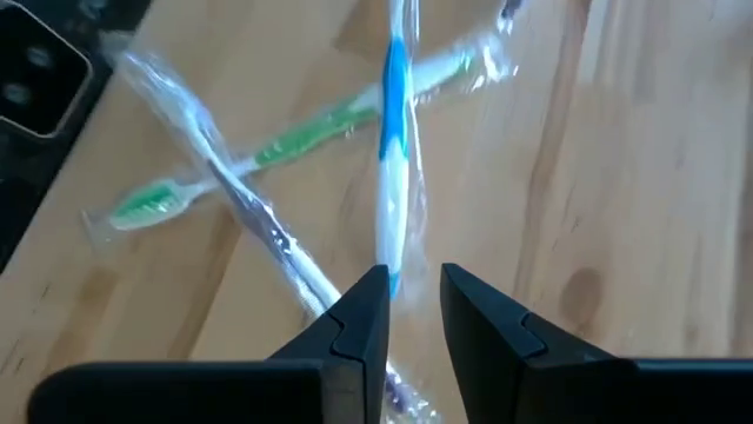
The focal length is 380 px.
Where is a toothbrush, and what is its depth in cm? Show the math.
Location: (395, 77)
Opposite edges: (379, 148), (408, 150)
Apparent size = √((408 - 379)² + (150 - 148)²) = 29 px
True size ≈ 1.3 cm
Depth = focal length × true size / apparent size = 380 × 1.3 / 29 = 17.0 cm
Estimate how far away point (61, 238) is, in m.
0.168
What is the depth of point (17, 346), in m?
0.157
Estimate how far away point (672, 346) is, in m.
0.159
